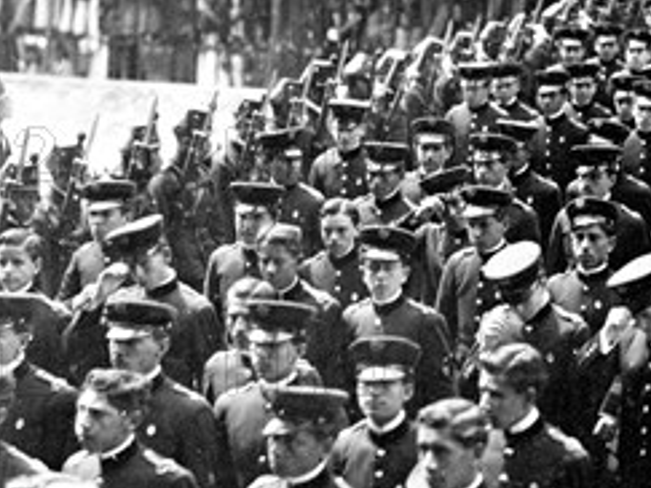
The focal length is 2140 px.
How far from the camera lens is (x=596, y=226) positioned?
8226mm

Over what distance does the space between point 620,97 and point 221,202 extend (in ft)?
7.33

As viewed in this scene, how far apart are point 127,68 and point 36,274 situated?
11.3 meters

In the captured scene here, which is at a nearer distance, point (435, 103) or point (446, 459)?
point (446, 459)

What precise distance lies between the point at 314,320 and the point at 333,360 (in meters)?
0.17

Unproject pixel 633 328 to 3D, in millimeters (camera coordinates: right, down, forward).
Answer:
(1065, 292, 7371)

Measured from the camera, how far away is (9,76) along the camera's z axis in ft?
63.6

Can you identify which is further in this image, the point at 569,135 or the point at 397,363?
the point at 569,135

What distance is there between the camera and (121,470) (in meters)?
5.97

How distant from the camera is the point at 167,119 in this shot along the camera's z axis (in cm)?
1793

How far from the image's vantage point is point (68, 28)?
19.8 meters

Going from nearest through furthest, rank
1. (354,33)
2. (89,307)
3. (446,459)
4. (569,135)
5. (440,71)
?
(446,459), (89,307), (569,135), (440,71), (354,33)

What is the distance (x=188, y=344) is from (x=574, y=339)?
1403mm

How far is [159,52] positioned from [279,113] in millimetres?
8622

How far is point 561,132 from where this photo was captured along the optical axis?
11.1 m

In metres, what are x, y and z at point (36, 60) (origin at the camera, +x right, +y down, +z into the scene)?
(-2.67, -1.70, 20.08)

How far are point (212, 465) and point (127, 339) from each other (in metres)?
0.47

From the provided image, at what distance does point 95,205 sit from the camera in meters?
8.62

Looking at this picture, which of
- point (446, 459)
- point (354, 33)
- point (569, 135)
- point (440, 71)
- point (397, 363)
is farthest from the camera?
point (354, 33)

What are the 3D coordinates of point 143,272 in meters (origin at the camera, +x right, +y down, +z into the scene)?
(-0.67, 0.10, 7.93)

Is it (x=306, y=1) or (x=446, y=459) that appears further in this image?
(x=306, y=1)

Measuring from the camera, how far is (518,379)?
20.4ft

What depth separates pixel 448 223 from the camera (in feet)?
30.2
